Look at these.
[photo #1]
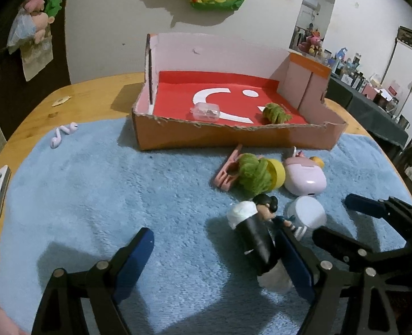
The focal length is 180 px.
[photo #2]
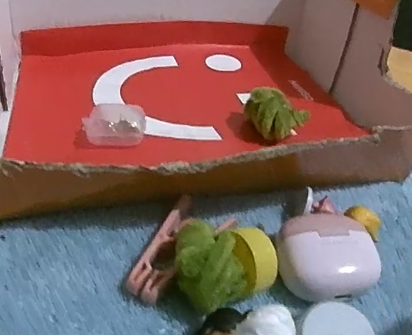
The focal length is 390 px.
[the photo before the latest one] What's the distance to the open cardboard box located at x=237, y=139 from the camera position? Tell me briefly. Looks like 17.7 cm.
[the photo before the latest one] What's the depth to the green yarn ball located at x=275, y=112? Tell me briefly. Roughly 22.1 cm.
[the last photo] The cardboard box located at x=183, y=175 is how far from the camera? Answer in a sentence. It's roughly 17.7 cm from the lens.
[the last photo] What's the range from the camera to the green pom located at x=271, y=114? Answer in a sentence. The camera is 24.6 cm from the green pom located at x=271, y=114.
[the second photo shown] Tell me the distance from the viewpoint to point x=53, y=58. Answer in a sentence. The camera is 32.6 cm from point x=53, y=58.
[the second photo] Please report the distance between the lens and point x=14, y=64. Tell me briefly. Close to 30.1 cm.
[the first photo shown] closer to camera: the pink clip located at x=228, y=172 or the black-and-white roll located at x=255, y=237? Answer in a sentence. That's the black-and-white roll.
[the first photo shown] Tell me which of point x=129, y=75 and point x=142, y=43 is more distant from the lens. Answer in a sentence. Point x=142, y=43, it's more distant.
